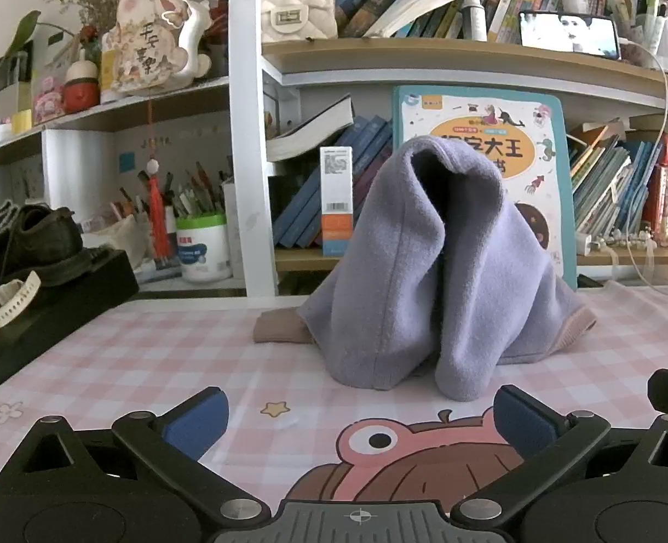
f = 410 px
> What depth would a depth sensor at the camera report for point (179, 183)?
790 mm
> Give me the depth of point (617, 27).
451 mm
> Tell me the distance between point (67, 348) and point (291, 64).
472 mm
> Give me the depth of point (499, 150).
492 mm
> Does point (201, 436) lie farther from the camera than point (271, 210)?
no
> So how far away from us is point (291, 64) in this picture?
536 mm
